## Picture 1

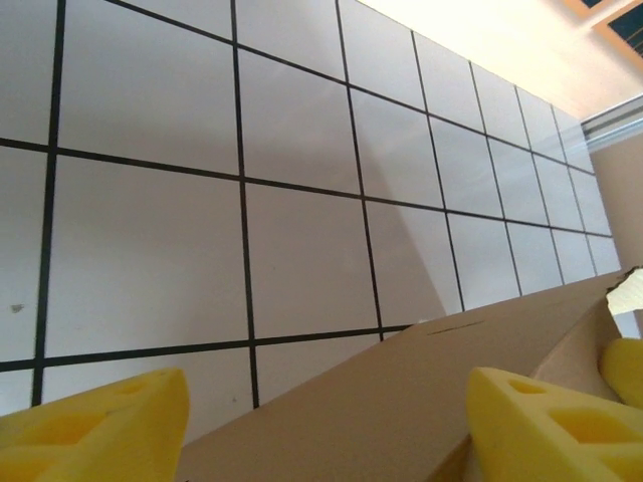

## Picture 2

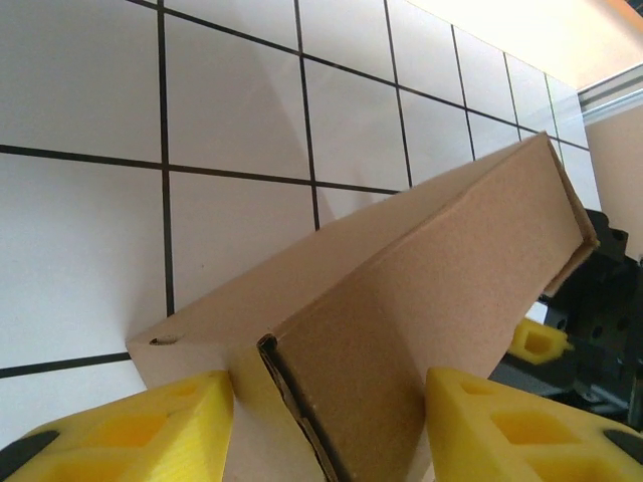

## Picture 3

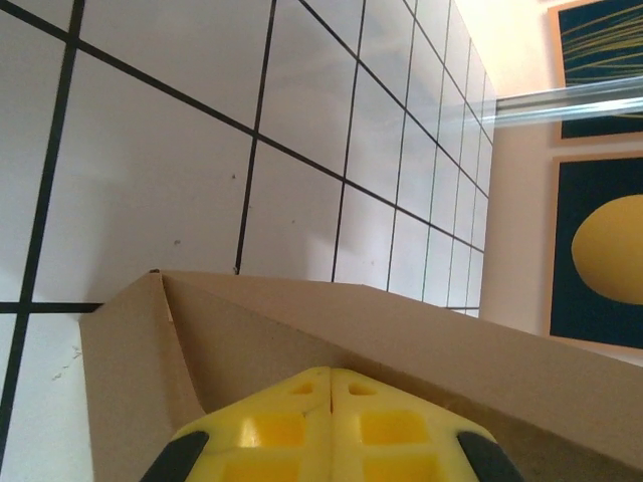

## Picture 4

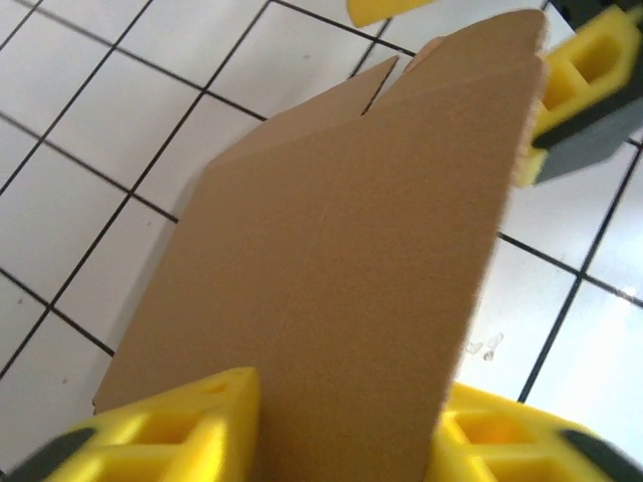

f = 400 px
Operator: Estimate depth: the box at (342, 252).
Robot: 9.6 centimetres
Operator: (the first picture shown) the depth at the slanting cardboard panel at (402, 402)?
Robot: 12.6 centimetres
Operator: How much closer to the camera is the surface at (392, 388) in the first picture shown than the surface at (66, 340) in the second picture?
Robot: 3.5 centimetres
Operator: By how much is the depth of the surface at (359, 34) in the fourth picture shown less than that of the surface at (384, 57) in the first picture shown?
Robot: 5.4 centimetres
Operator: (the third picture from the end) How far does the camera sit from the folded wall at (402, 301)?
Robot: 9.5 centimetres
